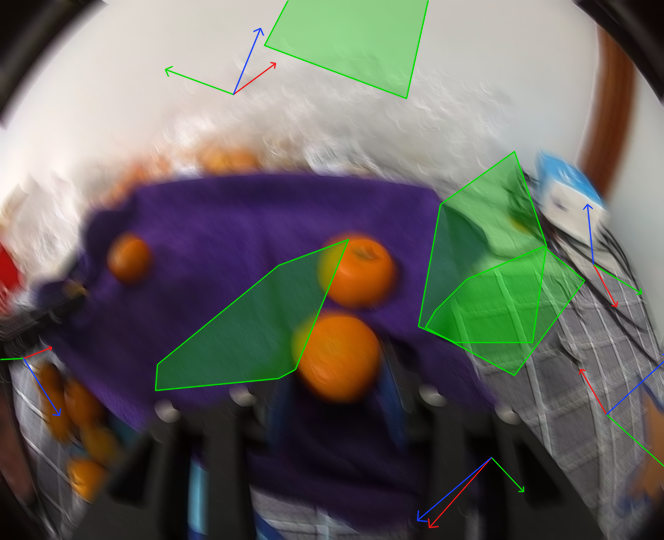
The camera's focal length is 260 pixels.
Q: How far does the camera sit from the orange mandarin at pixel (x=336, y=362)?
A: 9.9 cm
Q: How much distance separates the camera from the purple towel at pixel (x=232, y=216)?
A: 21.4 cm
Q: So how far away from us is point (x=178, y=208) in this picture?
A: 22.2 cm
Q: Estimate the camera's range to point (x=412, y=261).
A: 15.8 cm
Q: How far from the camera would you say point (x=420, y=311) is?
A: 12.3 cm
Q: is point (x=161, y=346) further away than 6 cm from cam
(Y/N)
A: Y
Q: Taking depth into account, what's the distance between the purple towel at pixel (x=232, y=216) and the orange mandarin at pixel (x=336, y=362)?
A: 17.6 cm
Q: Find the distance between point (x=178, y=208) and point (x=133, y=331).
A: 14.2 cm
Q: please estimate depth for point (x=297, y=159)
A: 21.5 cm
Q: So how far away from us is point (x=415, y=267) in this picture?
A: 15.2 cm
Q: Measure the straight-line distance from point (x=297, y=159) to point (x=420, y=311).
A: 17.5 cm
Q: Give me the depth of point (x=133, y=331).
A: 13.8 cm
